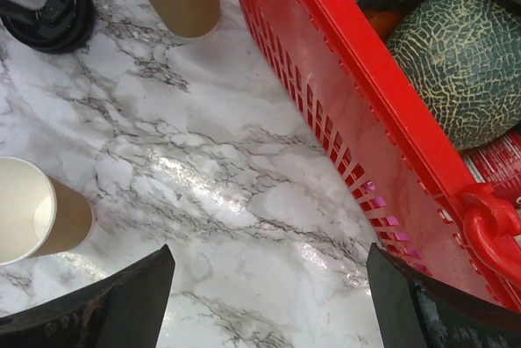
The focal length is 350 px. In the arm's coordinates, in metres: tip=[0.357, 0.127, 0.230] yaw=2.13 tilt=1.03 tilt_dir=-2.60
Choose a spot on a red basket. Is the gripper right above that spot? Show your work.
Red basket: pixel (439, 220)
Spot straight below the gripper: (270, 264)
Error right in the image ~ 0.090 m
Error up in the image ~ 0.020 m
Image right, in the arm's axes = (cos(yaw), sin(yaw)) = (cos(2.13), sin(2.13)) = (-0.531, 0.848)
Image up, in the arm's axes = (-sin(yaw), cos(yaw)) = (-0.848, -0.531)
Move = error right * image right + error up * image up = 0.090 * (-0.531, 0.848) + 0.020 * (-0.848, -0.531) = (-0.065, 0.066) m
Target = tip + move = (0.357, 0.127) + (-0.065, 0.066) = (0.292, 0.193) m
Distance to move = sqrt((-0.065)**2 + 0.066**2) = 0.093 m
Lined up (within 0.02 m)? 0.093 >= 0.02, so no
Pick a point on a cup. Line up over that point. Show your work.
Cup: pixel (189, 18)
Spot straight below the gripper: (270, 264)
Error right in the image ~ -0.081 m
Error up in the image ~ 0.246 m
Image right, in the arm's axes = (cos(yaw), sin(yaw)) = (cos(2.13), sin(2.13)) = (-0.531, 0.848)
Image up, in the arm's axes = (-sin(yaw), cos(yaw)) = (-0.848, -0.531)
Move = error right * image right + error up * image up = -0.081 * (-0.531, 0.848) + 0.246 * (-0.848, -0.531) = (-0.166, -0.199) m
Target = tip + move = (0.357, 0.127) + (-0.166, -0.199) = (0.191, -0.072) m
Distance to move = sqrt((-0.166)**2 + (-0.199)**2) = 0.259 m
Lined up before the move (within 0.02 m)? 0.259 >= 0.02, so no
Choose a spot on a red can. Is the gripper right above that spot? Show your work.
Red can: pixel (511, 163)
Spot straight below the gripper: (270, 264)
Error right in the image ~ 0.195 m
Error up in the image ~ 0.077 m
Image right, in the arm's axes = (cos(yaw), sin(yaw)) = (cos(2.13), sin(2.13)) = (-0.531, 0.848)
Image up, in the arm's axes = (-sin(yaw), cos(yaw)) = (-0.848, -0.531)
Move = error right * image right + error up * image up = 0.195 * (-0.531, 0.848) + 0.077 * (-0.848, -0.531) = (-0.169, 0.124) m
Target = tip + move = (0.357, 0.127) + (-0.169, 0.124) = (0.188, 0.251) m
Distance to move = sqrt((-0.169)**2 + 0.124**2) = 0.210 m
Lined up (within 0.02 m)? 0.210 >= 0.02, so no
